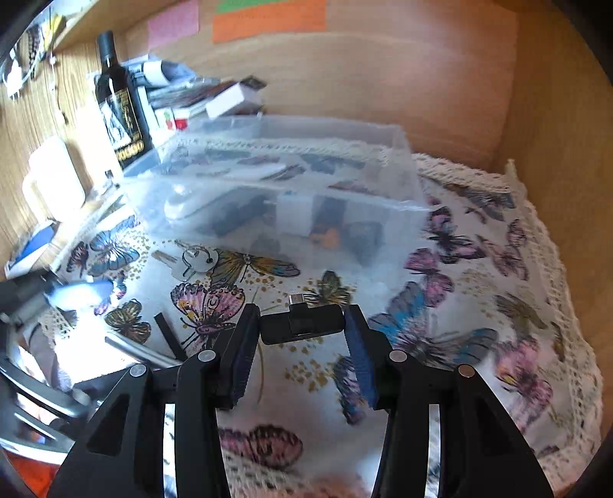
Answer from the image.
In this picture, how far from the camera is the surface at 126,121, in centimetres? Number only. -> 25.0
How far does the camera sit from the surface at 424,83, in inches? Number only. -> 10.2
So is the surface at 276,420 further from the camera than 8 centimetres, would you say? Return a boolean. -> true
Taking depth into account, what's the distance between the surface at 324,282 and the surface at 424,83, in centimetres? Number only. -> 34.6
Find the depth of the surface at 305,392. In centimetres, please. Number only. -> 12.0
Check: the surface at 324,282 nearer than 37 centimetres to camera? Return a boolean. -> true
